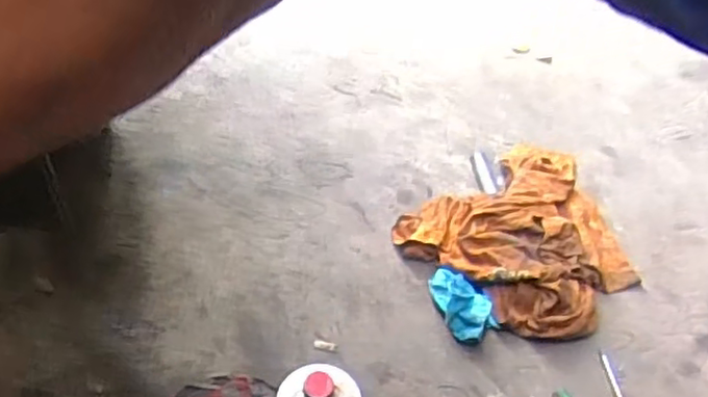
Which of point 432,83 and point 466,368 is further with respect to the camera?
point 432,83

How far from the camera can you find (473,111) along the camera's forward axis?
4.098ft

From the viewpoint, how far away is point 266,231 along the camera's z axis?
1.067 metres

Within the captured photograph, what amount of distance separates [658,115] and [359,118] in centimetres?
54.1

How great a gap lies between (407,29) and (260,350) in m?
0.642

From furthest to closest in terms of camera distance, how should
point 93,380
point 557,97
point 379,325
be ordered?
1. point 557,97
2. point 379,325
3. point 93,380

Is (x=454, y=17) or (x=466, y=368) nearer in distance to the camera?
(x=466, y=368)

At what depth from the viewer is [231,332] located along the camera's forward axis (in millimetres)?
954

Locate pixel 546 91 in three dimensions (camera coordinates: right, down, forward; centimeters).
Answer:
(34.9, -19.4, 126.6)

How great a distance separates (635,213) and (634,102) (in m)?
0.254

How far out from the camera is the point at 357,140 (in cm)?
118.9

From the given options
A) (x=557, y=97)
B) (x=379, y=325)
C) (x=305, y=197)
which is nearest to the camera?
(x=379, y=325)

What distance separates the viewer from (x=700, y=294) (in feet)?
3.337

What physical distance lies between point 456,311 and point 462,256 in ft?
0.314

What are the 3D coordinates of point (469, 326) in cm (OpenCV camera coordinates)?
(15.3, 17.1, 92.6)

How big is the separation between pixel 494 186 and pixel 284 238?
35.4cm

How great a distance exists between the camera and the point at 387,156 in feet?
3.863

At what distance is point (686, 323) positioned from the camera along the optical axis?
3.224 feet

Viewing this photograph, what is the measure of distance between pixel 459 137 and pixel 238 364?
21.66 inches

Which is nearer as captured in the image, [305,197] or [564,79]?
[305,197]

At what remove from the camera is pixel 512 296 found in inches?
37.32

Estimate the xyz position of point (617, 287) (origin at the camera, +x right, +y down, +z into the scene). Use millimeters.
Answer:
(384, 129, 1013)

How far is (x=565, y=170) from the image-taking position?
1.147 metres
